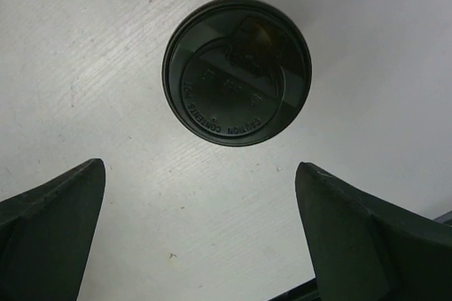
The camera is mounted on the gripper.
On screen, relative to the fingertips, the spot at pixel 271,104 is higher.
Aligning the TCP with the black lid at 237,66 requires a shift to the right.
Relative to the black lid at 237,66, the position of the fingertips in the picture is lower.
